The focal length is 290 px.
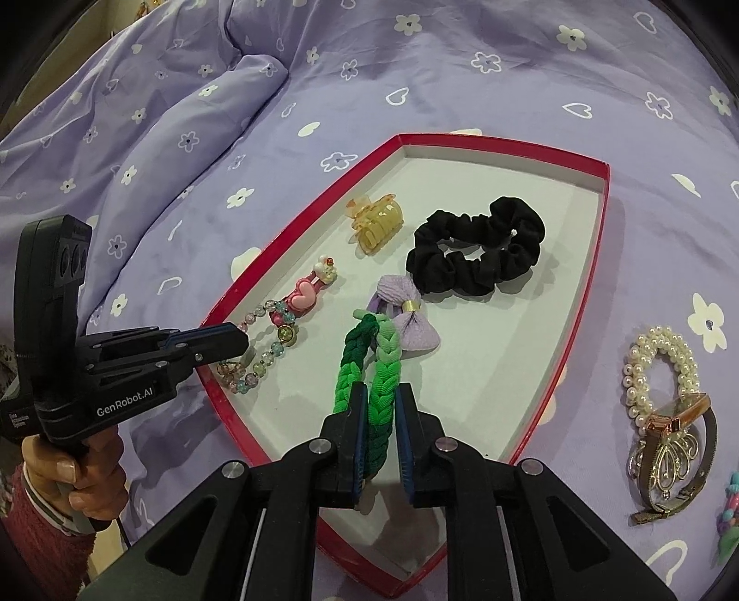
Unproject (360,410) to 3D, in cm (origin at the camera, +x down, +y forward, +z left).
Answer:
(3.4, 9.9, 0.5)

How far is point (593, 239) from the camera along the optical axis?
13.9 cm

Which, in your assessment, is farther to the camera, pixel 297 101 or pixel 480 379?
pixel 297 101

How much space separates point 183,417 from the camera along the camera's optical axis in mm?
165

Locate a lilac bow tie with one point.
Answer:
(409, 315)

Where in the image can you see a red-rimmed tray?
(296, 231)

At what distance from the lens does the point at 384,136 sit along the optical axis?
0.281 m

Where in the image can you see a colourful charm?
[730,513]

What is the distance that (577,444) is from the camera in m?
0.094

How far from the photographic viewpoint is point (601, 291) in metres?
0.125

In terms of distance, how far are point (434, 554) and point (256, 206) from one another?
34.4cm

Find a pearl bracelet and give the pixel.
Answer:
(661, 370)

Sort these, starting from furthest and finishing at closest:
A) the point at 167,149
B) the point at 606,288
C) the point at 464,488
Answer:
the point at 167,149
the point at 606,288
the point at 464,488

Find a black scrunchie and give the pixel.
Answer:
(476, 252)

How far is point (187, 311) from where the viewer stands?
23.2 cm

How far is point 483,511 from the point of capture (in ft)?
0.168

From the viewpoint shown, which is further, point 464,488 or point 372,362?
point 372,362

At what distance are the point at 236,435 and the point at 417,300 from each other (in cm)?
12.3

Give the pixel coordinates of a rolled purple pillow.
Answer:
(222, 107)

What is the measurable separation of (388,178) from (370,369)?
0.191 m

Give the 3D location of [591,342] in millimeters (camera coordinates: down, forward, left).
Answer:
(13, 114, -111)

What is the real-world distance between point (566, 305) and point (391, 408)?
0.351 feet

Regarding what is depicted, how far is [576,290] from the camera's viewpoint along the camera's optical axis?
0.427ft
